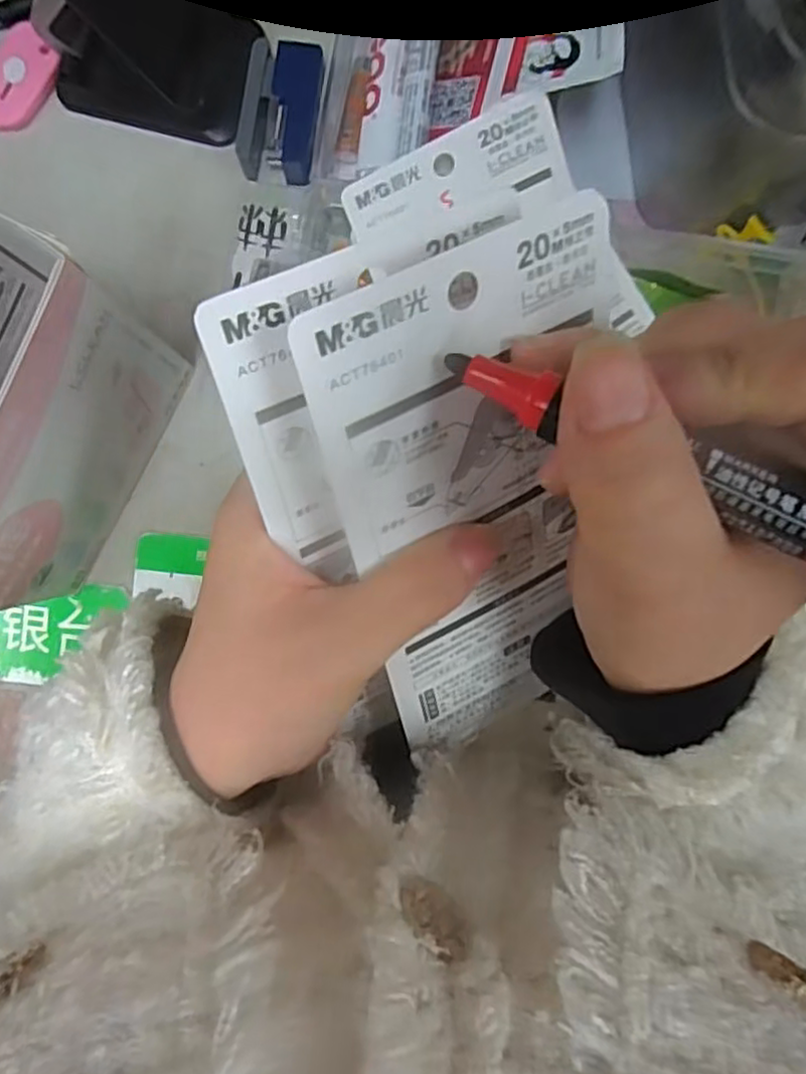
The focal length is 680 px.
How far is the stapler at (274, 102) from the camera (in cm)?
36.4
